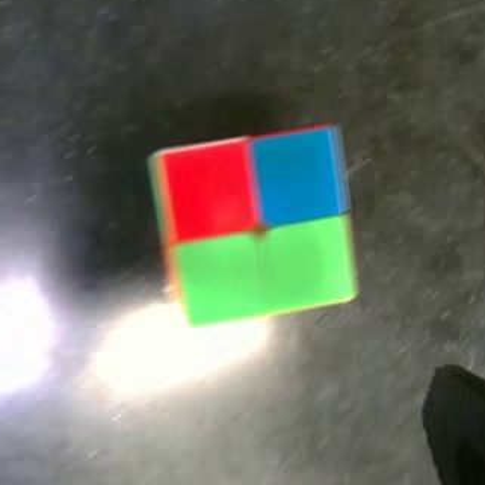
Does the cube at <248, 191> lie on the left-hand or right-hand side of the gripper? right
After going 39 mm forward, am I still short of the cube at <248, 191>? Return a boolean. true
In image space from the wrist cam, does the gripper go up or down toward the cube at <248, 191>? up
